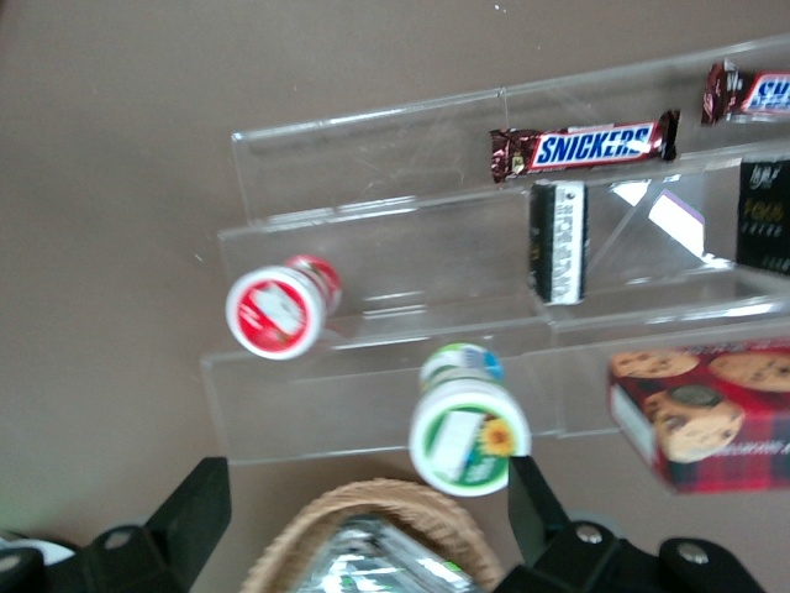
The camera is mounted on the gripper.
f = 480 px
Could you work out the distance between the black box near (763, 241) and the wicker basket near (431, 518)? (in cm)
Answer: ~35 centimetres.
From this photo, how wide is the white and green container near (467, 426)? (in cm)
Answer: ~5 centimetres.
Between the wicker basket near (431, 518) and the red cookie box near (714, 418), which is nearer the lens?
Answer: The red cookie box.
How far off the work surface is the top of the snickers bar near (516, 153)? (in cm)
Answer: ~5 centimetres.
